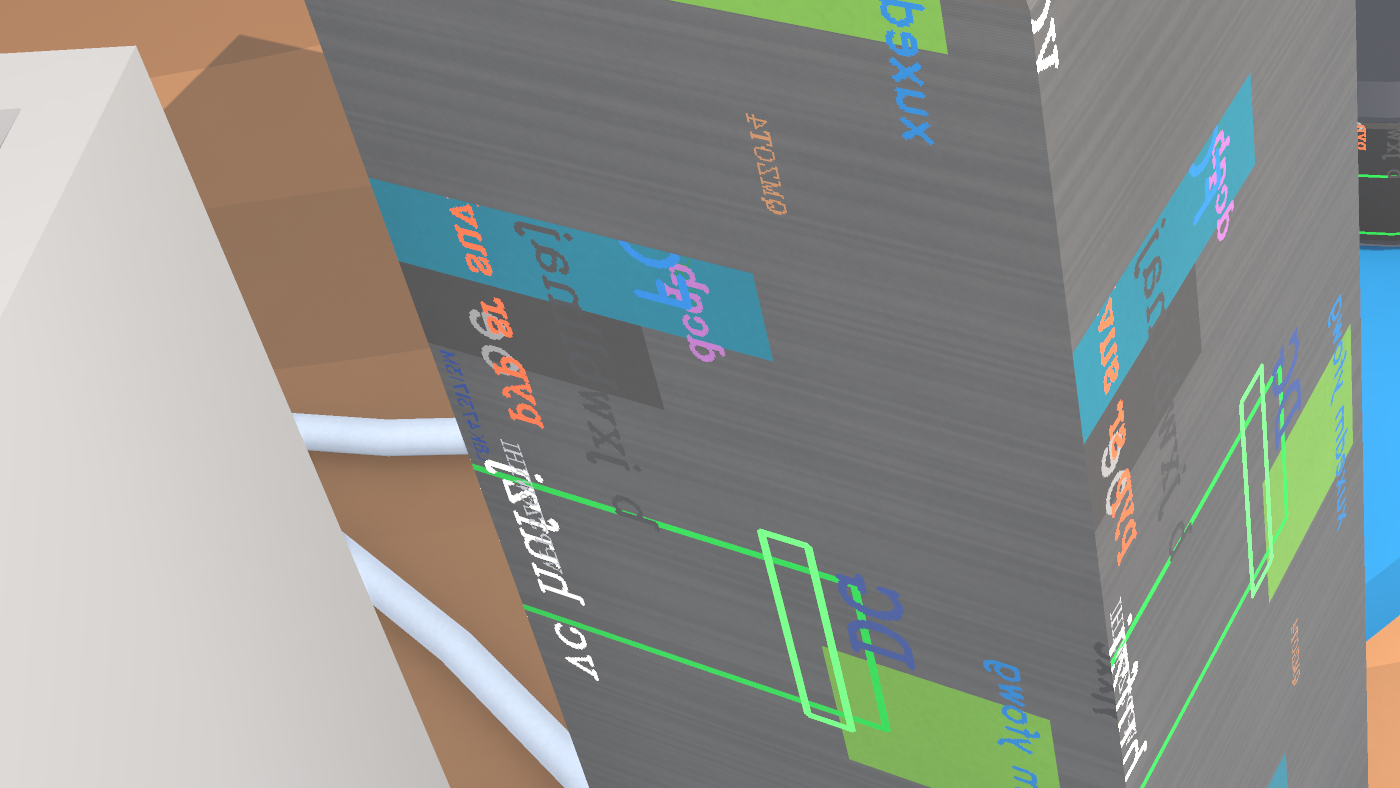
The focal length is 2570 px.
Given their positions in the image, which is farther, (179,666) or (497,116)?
(179,666)

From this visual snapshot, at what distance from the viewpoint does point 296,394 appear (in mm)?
476

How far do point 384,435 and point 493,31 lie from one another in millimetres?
233

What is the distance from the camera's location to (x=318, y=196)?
0.52 meters

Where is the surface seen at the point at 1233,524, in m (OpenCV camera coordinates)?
(0.056, 0.014, 0.271)

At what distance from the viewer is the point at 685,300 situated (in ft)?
0.80

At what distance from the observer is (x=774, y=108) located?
0.22 m

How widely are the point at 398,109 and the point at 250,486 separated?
0.06 metres

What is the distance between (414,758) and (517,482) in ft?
0.21

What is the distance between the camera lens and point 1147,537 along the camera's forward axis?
24.8cm

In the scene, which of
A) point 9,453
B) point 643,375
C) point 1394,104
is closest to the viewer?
point 9,453

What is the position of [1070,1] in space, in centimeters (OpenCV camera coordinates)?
(2.9, -3.1, 20.0)

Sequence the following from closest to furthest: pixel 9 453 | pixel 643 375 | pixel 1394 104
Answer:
pixel 9 453 → pixel 643 375 → pixel 1394 104

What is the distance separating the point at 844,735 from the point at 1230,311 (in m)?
0.07

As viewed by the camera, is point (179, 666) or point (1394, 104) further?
point (1394, 104)

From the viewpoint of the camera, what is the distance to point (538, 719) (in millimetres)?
401

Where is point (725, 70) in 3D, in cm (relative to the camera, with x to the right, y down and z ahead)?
(0.2, -2.7, 21.7)

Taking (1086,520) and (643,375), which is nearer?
(1086,520)

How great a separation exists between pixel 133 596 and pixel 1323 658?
0.483 ft

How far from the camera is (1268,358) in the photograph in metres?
0.27

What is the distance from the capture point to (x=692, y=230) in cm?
23.4

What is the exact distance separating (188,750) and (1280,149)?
0.417 ft

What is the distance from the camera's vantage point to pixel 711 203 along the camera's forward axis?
0.23 m
